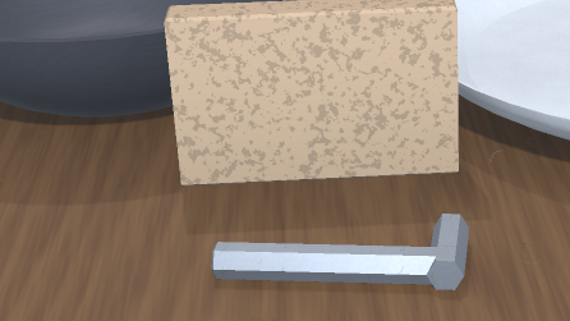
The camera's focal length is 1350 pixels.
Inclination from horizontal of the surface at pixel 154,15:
33°
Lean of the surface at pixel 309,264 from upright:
30°
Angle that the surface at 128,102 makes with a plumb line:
51°
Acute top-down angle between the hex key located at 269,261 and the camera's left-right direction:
10°
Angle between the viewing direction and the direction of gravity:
65°
